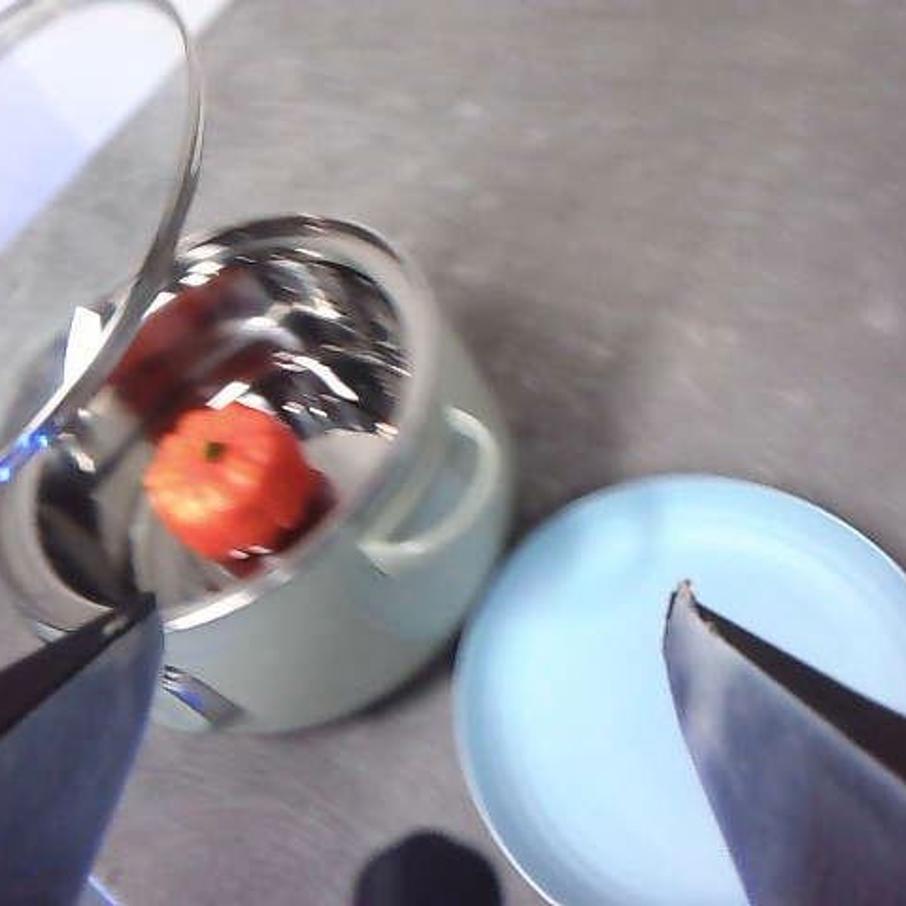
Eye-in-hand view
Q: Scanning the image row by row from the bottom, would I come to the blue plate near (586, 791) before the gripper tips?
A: Yes.
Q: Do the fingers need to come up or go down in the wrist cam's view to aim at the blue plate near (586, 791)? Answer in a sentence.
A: Shift down, then it points at the blue plate.
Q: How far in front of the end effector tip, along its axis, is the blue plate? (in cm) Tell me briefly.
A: 17.3 centimetres from the fingertips.
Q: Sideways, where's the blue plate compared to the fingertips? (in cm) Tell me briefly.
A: Probably 7.4 centimetres to the right.
